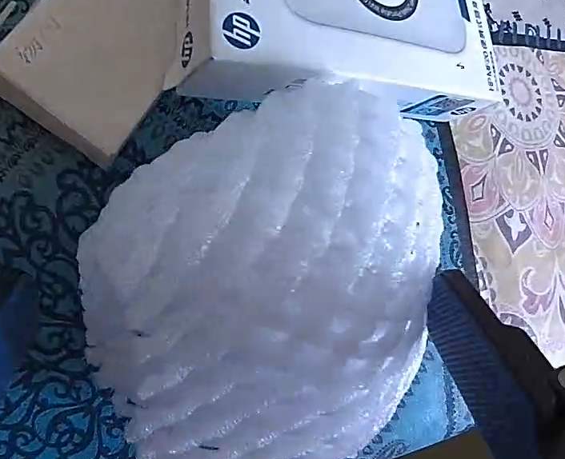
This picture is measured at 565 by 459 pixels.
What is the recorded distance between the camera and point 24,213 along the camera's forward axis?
133 millimetres

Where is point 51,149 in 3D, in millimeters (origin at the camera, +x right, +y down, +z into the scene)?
(-71, -23, 138)

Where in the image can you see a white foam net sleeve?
(263, 280)

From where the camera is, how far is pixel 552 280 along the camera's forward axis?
0.198 m

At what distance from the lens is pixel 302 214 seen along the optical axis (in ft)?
0.313

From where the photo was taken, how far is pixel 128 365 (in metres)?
0.099

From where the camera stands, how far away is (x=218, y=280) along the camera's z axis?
9.2 centimetres

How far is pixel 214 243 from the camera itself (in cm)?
9.1

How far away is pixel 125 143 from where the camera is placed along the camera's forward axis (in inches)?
5.24

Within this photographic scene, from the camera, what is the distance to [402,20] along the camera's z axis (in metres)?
0.139

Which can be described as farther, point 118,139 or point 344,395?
point 118,139

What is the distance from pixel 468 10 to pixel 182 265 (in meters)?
0.137

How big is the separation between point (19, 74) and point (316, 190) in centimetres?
9.1

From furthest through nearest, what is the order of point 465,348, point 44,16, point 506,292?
point 506,292
point 44,16
point 465,348

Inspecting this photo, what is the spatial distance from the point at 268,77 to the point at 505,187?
124mm

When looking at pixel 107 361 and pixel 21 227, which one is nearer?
pixel 107 361

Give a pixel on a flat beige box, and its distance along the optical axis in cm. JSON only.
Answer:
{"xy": [102, 41], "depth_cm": 13.0}

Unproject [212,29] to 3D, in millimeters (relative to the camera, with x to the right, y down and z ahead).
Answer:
(-16, -47, 109)

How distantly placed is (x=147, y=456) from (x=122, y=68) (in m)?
0.106
